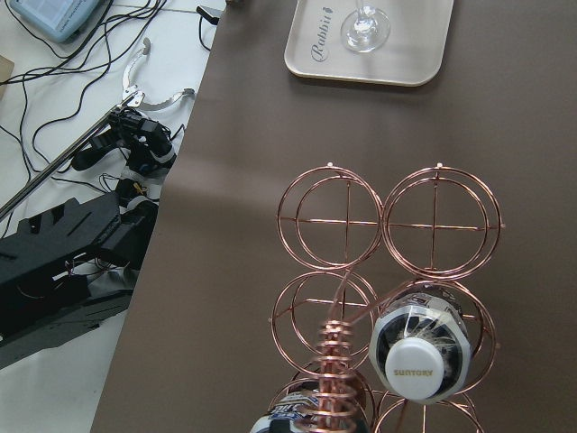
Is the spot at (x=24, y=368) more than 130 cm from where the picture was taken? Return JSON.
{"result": false}
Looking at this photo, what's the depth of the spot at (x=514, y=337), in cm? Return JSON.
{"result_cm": 47.6}
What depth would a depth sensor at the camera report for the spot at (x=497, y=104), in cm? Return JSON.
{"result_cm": 52.6}
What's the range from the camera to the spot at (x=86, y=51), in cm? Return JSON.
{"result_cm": 88.5}
